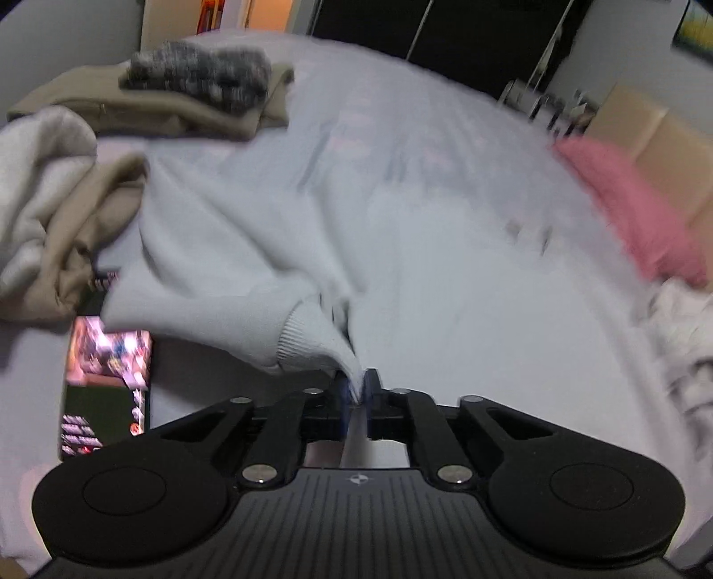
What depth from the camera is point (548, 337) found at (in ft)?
1.130

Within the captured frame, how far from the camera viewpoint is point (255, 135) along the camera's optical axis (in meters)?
0.449

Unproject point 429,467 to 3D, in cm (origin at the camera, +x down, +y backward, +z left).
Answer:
(3.6, -6.2, -1.5)

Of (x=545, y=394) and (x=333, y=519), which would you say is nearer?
(x=333, y=519)

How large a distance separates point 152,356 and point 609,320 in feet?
1.890

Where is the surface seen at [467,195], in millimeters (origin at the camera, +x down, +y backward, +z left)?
(-173, -528, -186)

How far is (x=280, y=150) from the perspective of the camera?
17.30 inches

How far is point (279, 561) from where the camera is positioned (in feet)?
0.123

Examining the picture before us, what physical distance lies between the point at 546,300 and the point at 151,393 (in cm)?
44.9

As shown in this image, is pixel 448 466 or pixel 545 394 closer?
pixel 448 466

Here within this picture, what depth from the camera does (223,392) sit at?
0.218 meters

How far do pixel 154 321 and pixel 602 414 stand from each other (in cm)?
43.0

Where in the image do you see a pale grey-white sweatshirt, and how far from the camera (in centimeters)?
[400, 250], 35.5 centimeters

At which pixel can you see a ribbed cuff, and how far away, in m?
[312, 344], 0.151 m

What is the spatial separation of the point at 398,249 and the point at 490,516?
0.323 m

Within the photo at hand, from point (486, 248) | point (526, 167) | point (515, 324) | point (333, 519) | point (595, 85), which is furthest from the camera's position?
point (595, 85)

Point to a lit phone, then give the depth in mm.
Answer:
(104, 383), 181 mm

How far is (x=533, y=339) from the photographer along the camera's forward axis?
0.334m

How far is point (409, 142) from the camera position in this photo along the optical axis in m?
0.608

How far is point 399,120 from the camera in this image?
26.72 inches

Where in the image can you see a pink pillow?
(633, 209)
